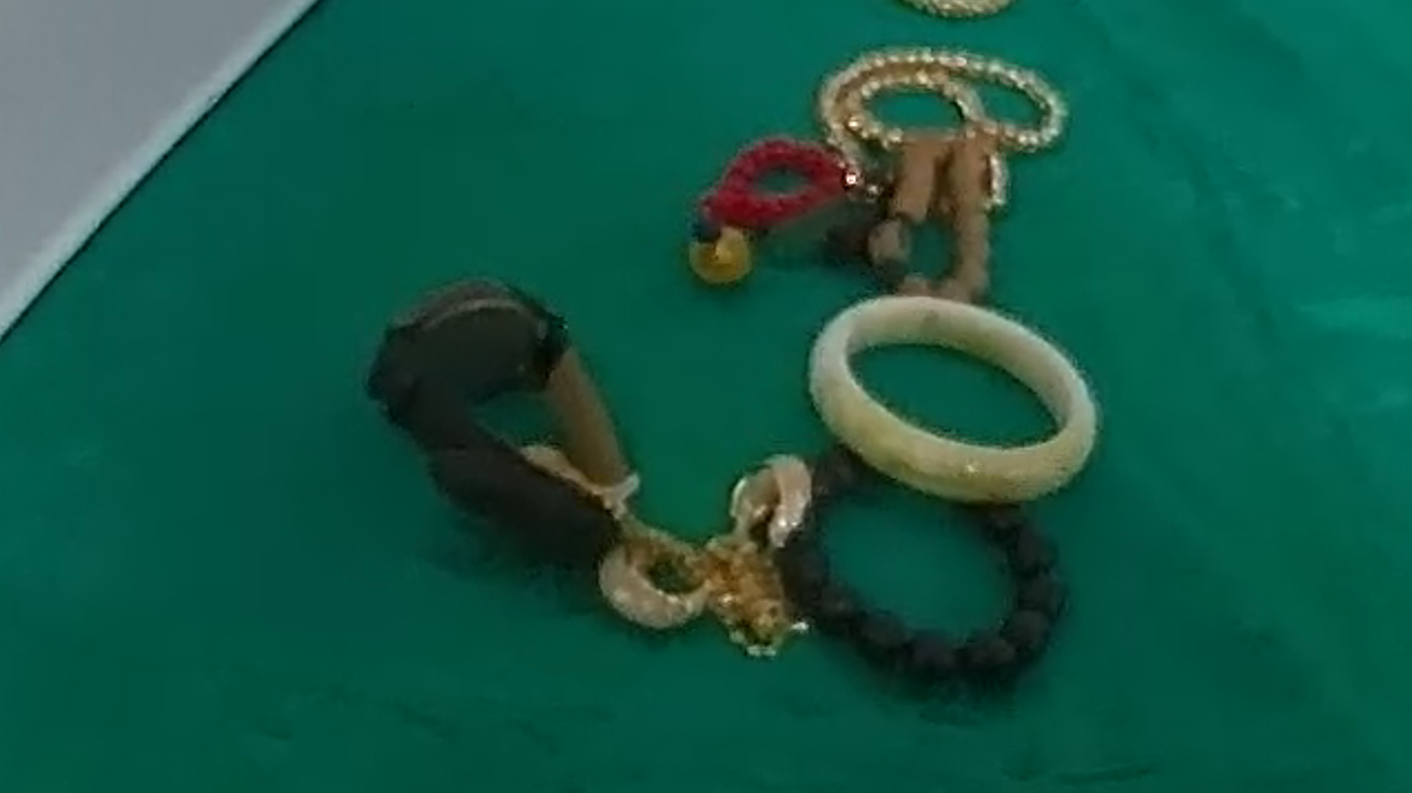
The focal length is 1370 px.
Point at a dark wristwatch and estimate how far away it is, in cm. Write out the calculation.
Location: (459, 351)
Edge pixels: (422, 299), (608, 550)
Size in pixels = sqrt((608 - 422)^2 + (550 - 299)^2) = 312 px
Physical size: about 7.5 cm
Depth = focal length * physical size / size in pixels = 1370 * 7.5 / 312 = 32.9 cm
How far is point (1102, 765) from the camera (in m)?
0.276
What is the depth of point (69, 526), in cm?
31.8
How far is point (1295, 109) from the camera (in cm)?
48.2
